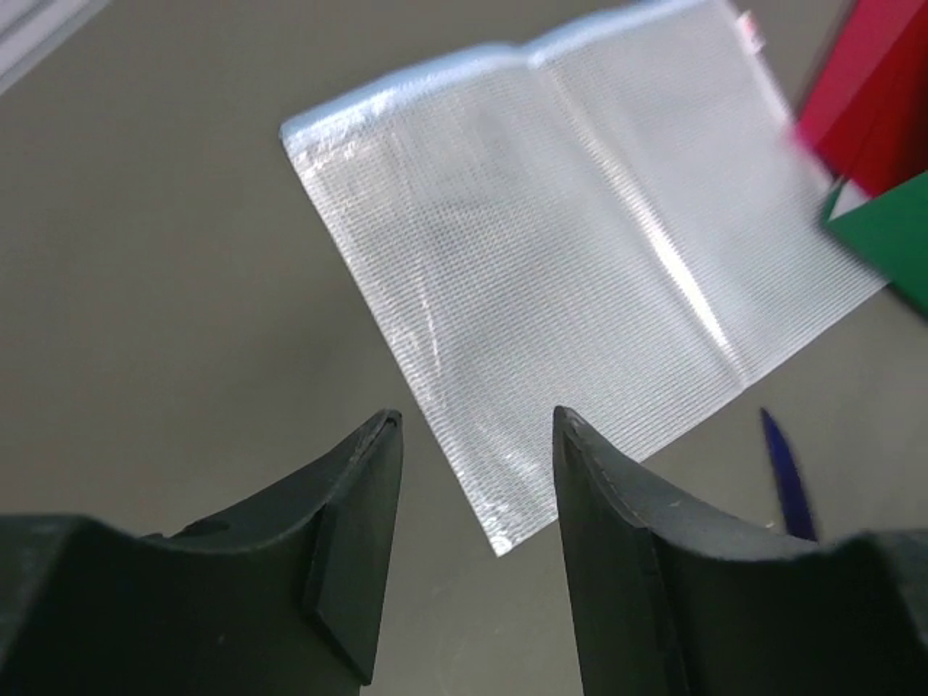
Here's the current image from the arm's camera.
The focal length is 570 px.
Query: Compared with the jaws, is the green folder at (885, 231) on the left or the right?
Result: From what I can see, right.
